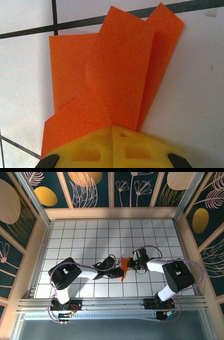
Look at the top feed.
* **required TCP move to reach the paper plane located at 117,70:** right by 2 millimeters, then up by 36 millimeters, then forward by 7 millimeters
